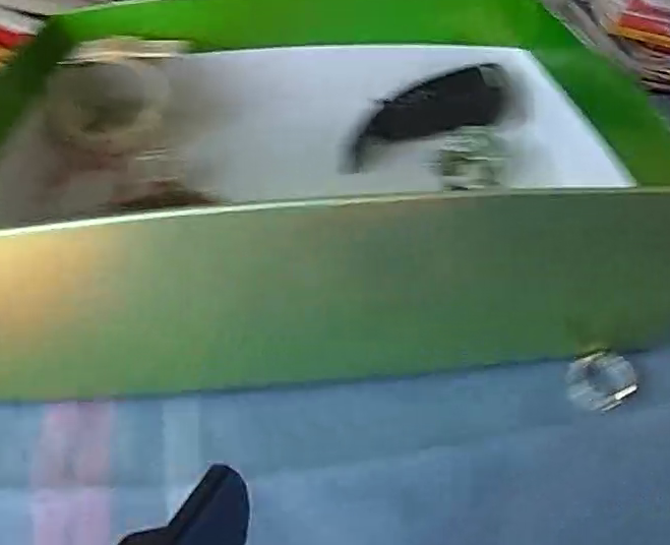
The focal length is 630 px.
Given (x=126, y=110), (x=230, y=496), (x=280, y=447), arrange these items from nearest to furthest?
1. (x=230, y=496)
2. (x=280, y=447)
3. (x=126, y=110)

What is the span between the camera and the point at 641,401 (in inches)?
7.59

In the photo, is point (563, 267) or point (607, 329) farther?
point (607, 329)

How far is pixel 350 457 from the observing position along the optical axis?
185 millimetres

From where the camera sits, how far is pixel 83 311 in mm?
173

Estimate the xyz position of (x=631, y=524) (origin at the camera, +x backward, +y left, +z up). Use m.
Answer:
(-0.159, -0.086, -0.075)

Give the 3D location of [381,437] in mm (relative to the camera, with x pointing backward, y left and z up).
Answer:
(-189, -14, -51)

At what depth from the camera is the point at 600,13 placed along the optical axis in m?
0.414

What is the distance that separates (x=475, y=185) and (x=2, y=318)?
208 millimetres

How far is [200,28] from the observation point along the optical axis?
1.027 feet

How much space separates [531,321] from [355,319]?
0.057 m

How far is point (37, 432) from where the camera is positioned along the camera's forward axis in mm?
192

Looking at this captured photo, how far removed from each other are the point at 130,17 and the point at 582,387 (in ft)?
0.929

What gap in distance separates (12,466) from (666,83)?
427mm

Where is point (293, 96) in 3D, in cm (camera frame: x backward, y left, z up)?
(-32.6, 2.4, 9.4)

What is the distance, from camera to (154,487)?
0.178 meters

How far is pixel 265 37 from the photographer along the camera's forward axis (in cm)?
32.1

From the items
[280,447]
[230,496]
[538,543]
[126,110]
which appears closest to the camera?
[230,496]

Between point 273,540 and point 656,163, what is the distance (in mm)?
183

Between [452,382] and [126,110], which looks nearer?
[452,382]

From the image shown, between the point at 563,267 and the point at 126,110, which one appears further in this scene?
the point at 126,110

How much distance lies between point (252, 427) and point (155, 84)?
0.195 m

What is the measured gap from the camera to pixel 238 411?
7.80 inches
